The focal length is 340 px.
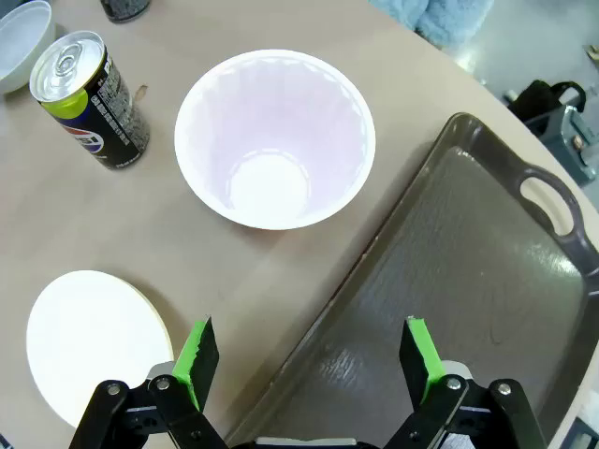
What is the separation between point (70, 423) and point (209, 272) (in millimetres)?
154

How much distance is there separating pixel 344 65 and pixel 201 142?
0.18m

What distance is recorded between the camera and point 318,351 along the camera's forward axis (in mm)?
242

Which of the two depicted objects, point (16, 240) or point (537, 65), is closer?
point (16, 240)

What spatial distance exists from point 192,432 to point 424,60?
357 millimetres

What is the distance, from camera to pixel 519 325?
0.877 ft

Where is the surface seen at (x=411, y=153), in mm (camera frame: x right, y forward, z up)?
(93, 281, 68)

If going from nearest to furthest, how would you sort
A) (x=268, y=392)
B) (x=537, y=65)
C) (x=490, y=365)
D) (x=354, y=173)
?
(x=354, y=173) → (x=268, y=392) → (x=490, y=365) → (x=537, y=65)

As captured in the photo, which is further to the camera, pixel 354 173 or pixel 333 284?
pixel 333 284

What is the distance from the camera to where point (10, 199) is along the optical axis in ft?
0.74

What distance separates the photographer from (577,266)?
0.944 feet

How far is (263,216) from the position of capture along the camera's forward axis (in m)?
0.25

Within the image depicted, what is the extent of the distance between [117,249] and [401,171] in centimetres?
24.0

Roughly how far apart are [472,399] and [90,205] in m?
0.28

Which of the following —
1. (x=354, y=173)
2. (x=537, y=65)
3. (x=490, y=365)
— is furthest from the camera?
(x=537, y=65)

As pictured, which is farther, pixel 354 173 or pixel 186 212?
pixel 186 212

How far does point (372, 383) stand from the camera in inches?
9.54

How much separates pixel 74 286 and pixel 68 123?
10.1 cm

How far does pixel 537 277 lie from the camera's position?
278 mm

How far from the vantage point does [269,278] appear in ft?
0.81

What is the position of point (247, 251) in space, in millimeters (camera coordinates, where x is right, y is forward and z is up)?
(-42, 250, -14)

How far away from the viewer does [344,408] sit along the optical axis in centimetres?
23.7

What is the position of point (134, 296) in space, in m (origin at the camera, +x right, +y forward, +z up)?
(-0.101, 0.183, -0.039)
